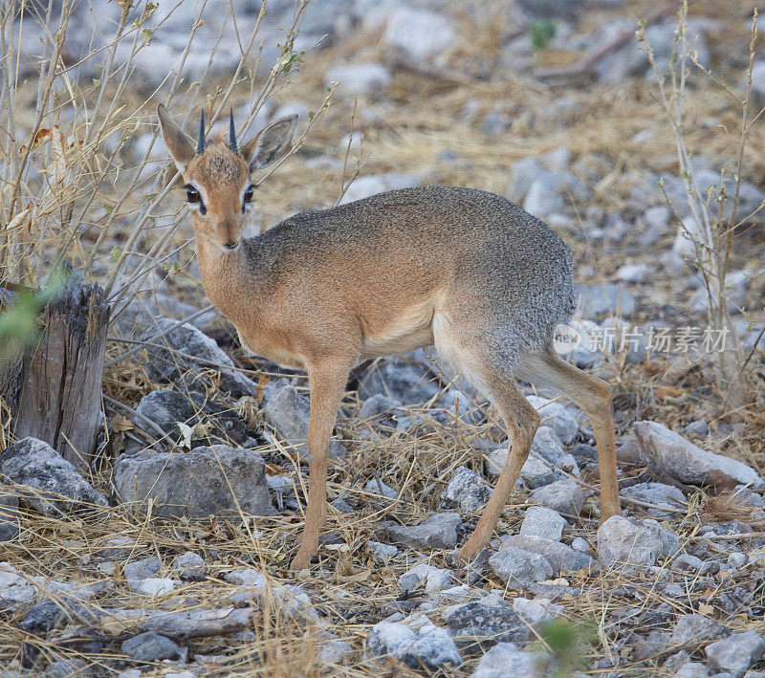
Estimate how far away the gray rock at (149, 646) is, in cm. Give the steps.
Edges: (121, 649), (186, 650)
Real size ≈ 24.3 cm
Size in pixels = √((186 - 121)² + (650 - 649)²) = 65 px
Focal length ≈ 1810 px
Depth = focal length · real size / size in pixels = 1810 · 24.3 / 65 = 676.7 cm
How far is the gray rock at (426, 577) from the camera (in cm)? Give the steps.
Edges: (398, 579), (455, 579)
Real size ≈ 25.4 cm
Size in pixels = 455 - 398 = 57 px
Depth = focal length · real size / size in pixels = 1810 · 25.4 / 57 = 806.6 cm
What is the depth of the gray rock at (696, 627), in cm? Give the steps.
Edges: (672, 637), (726, 629)
Real size ≈ 21.7 cm
Size in pixels = √((726 - 672)² + (637 - 629)²) = 55 px
Depth = focal length · real size / size in pixels = 1810 · 21.7 / 55 = 714.1 cm
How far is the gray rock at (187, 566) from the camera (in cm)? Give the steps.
Edges: (172, 565), (204, 565)
Real size ≈ 14.6 cm
Size in pixels = 204 - 172 = 32 px
Depth = focal length · real size / size in pixels = 1810 · 14.6 / 32 = 825.8 cm
